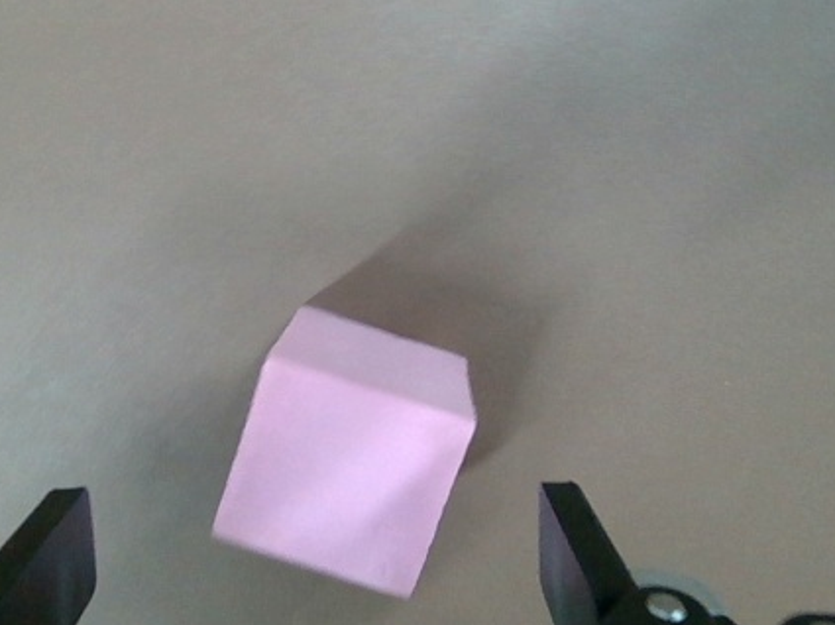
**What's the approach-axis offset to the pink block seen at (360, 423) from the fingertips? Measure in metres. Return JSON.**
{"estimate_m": 0.051}

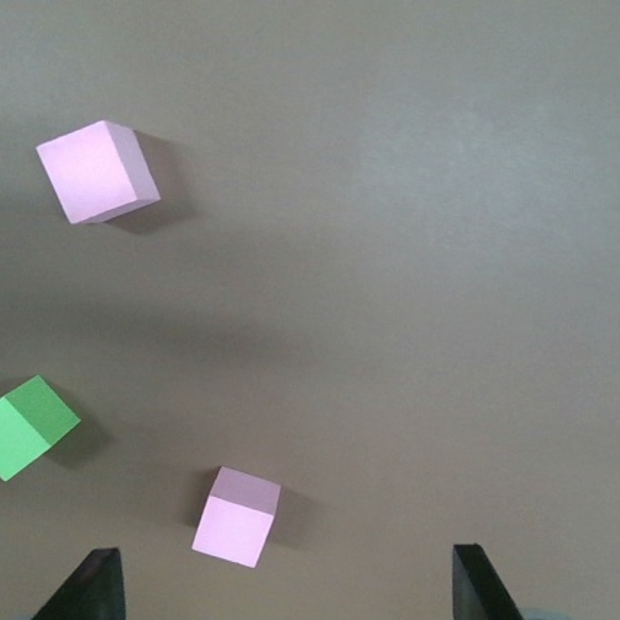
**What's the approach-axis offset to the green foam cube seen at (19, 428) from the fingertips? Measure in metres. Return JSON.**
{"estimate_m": 0.321}

